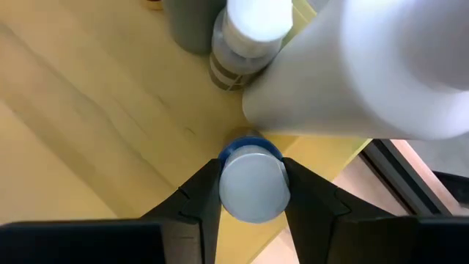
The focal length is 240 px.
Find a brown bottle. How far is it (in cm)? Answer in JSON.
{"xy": [245, 44], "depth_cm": 9.3}
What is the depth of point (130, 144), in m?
0.174
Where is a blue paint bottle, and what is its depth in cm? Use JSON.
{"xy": [252, 180], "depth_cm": 8.8}
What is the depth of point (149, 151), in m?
0.176
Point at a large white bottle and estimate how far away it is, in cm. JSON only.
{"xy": [366, 73], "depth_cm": 5.2}
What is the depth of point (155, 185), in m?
0.176
